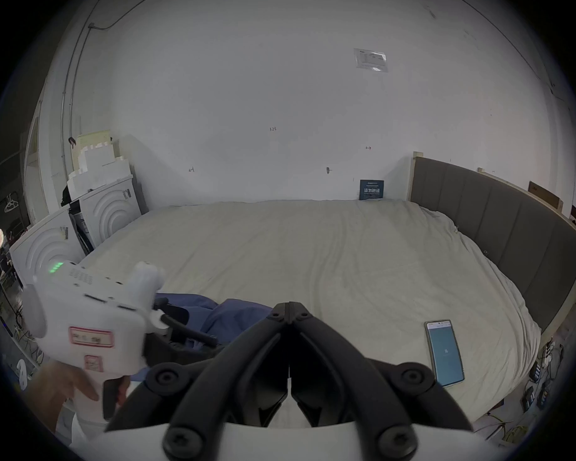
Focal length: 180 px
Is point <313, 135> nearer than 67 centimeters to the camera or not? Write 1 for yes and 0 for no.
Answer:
0
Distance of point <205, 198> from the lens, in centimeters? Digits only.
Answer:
125
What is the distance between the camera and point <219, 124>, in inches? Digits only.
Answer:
40
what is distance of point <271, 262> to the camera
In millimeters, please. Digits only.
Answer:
542
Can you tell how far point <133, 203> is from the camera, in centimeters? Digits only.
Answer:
113
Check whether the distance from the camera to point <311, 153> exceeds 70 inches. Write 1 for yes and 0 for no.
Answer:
0
